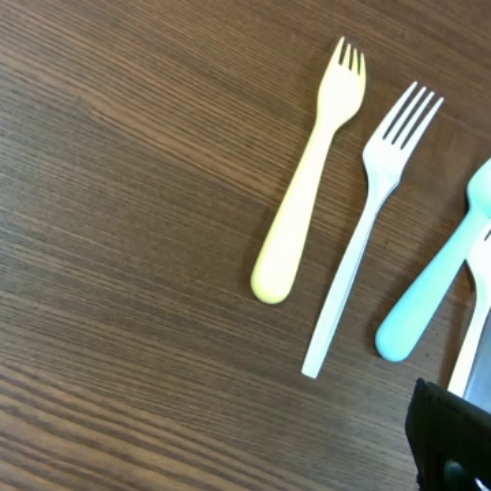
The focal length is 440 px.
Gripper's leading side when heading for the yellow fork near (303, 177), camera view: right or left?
Right

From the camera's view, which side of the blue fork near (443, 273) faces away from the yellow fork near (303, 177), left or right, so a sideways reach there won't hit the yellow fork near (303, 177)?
Right

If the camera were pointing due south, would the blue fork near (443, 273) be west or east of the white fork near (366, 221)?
West

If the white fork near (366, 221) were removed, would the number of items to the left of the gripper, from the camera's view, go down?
No

